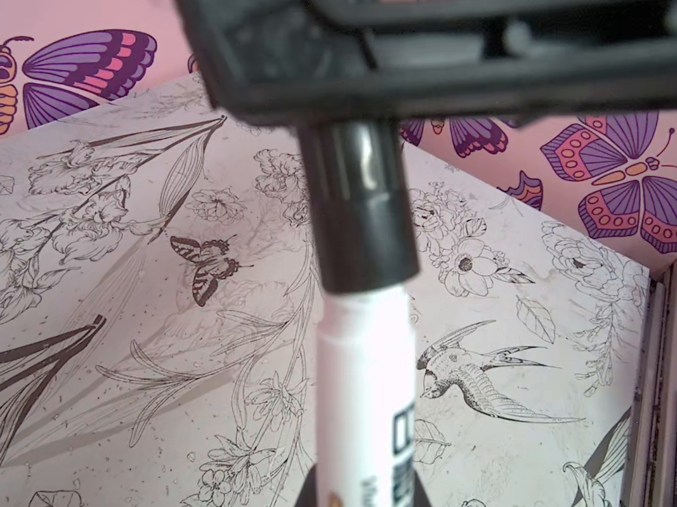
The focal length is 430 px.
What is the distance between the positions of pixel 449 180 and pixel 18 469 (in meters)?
0.53

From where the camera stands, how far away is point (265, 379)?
0.36 m

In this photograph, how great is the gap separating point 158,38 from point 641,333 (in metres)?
0.72

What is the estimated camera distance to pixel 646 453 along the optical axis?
0.36m

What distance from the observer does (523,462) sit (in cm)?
34.5

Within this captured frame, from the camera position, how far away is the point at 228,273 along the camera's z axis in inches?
16.90

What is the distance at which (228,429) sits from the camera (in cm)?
33.1

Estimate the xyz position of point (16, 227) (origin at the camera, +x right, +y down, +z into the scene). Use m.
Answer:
(-0.309, -0.024, 0.430)

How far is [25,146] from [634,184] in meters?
0.74

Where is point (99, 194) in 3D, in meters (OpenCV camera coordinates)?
(-0.256, -0.060, 0.476)

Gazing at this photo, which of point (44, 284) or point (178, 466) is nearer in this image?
point (178, 466)

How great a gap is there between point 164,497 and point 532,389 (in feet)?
1.03

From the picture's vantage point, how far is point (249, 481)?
30.9 centimetres

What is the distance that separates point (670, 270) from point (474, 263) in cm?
29.3

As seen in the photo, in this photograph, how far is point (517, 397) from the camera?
1.260ft

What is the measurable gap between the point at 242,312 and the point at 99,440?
0.453 feet

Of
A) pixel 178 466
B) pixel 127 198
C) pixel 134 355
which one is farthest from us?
pixel 127 198

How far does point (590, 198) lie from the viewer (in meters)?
0.58

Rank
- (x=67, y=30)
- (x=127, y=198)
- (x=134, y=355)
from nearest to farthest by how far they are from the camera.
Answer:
1. (x=134, y=355)
2. (x=127, y=198)
3. (x=67, y=30)

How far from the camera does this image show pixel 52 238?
1.401 ft

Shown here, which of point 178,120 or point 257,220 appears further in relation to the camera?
point 178,120

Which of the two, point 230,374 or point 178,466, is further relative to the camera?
point 230,374

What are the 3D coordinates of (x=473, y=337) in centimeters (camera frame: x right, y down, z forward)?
(13.4, 7.8, 42.0)
